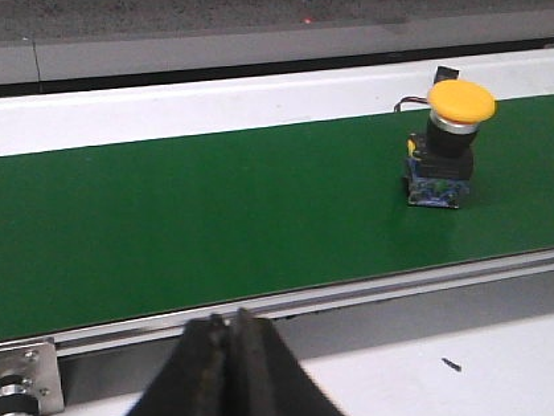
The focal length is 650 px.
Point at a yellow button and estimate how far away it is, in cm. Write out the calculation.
Position in the image: (459, 101)
Edge pixels: (429, 101), (495, 101)
Size in pixels = 495 - 429 = 66 px
True size ≈ 3.7 cm
Distance = focal length · true size / size in pixels = 650 · 3.7 / 66 = 36.4 cm
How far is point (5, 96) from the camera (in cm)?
60.6
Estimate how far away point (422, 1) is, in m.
0.628
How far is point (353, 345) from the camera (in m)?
0.421
